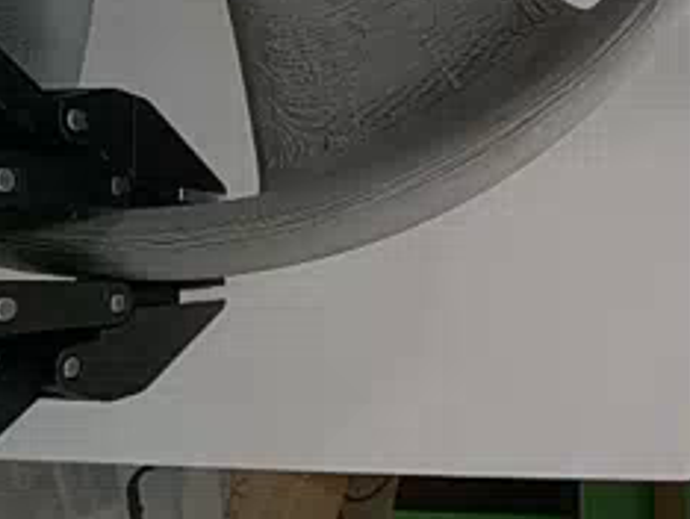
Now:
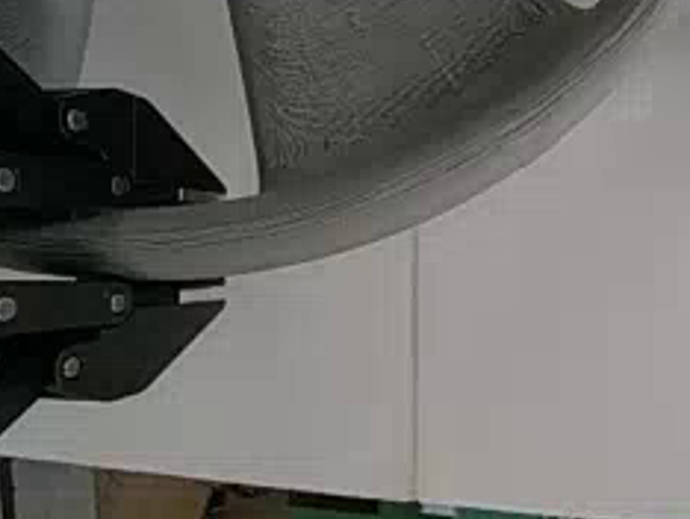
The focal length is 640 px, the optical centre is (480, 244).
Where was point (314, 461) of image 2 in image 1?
[593, 448]
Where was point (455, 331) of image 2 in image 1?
out of view
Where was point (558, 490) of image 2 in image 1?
out of view
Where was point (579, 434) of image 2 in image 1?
out of view
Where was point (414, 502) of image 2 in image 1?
out of view
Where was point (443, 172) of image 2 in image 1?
moved
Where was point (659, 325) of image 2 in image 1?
out of view
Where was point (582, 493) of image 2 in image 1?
out of view
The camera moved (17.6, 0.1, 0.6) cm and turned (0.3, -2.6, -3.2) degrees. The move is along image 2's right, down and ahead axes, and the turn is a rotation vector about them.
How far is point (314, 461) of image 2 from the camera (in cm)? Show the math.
Same point in image 1: (593, 448)
Lens distortion: small
Corrected for the turn = (593, 448) rotated by (-0.3, 2.6, 3.2) degrees = (612, 460)
Parallax in x = 612 − 314 = 298 px
Pixels from centre = 612 − 480 = 132 px
Depth = (focal length × move right − pixels from centre × move ahead) / parallax = (640 × 17.6 − 132 × 0.6) / 298 = (11264 − 79.2) / 298 = 11184.8 / 298 = 37.5 cm
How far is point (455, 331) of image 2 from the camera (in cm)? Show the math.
Same point in image 1: out of view, so can't triangulate
Depth ≈ 35.3 cm
